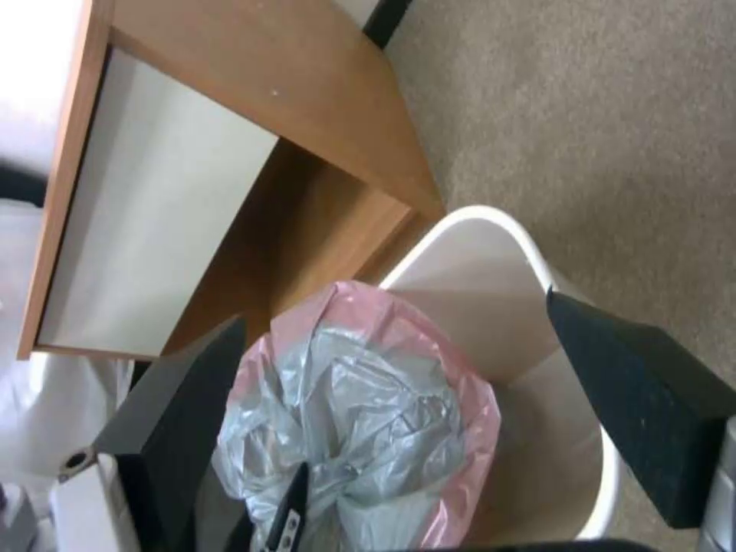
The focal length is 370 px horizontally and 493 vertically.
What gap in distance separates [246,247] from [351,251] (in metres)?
0.29

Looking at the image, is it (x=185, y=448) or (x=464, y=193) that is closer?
(x=185, y=448)

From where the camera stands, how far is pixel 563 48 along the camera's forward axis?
0.48m

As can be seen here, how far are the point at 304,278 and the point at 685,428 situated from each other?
0.65 m

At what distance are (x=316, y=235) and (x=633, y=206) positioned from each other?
485 mm

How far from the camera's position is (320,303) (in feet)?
0.88

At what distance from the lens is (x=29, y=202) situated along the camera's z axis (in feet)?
2.18

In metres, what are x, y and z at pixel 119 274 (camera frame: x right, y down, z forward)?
(-0.296, -0.001, 0.431)

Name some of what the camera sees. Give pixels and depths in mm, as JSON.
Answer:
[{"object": "bag", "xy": [361, 406], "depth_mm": 247}]

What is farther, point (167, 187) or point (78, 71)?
point (167, 187)

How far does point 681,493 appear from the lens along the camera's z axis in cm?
7.4

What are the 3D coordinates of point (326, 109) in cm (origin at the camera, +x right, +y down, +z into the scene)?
(-5.5, -15.5, 46.0)

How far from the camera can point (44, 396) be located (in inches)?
20.19

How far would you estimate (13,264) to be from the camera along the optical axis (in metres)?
0.57

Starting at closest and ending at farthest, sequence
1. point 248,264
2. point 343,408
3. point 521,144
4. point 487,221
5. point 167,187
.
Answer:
1. point 487,221
2. point 343,408
3. point 167,187
4. point 521,144
5. point 248,264

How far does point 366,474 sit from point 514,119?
434 mm

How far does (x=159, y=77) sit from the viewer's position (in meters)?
0.30

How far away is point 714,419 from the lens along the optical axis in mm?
69
